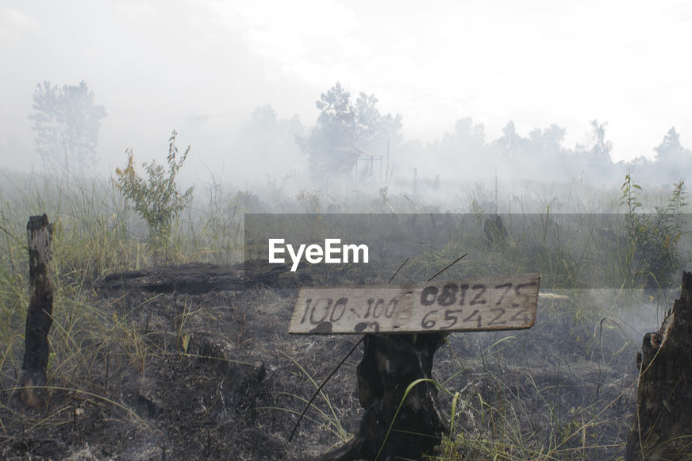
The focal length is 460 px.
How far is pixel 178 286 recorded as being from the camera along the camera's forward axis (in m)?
4.19

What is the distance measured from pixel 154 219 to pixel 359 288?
4.27 m

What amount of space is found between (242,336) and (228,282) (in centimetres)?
115

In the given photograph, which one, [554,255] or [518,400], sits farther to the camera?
[554,255]

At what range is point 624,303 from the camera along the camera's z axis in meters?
3.89

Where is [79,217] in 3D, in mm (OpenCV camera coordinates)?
(-2663, -112, 5044)

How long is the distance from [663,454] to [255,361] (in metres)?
2.24

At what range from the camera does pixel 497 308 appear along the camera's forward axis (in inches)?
55.2

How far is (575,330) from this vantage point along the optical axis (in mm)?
3565

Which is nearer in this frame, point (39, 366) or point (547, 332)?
point (39, 366)

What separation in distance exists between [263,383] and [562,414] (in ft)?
5.70

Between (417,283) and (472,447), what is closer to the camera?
(417,283)

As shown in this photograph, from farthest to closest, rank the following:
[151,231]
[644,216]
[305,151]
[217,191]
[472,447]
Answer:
1. [305,151]
2. [217,191]
3. [151,231]
4. [644,216]
5. [472,447]

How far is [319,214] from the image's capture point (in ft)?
25.7

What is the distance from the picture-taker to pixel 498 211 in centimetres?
807

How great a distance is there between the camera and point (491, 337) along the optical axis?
12.2ft

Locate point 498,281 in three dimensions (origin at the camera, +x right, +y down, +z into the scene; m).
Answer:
(0.51, 0.17, 1.47)

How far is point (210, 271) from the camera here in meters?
4.47

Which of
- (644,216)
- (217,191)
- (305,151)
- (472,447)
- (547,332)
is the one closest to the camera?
(472,447)

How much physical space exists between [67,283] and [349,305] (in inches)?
130

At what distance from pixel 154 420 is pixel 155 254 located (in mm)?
2885

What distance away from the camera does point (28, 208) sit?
5876mm

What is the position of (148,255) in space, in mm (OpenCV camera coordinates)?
(-2073, 287, 5210)
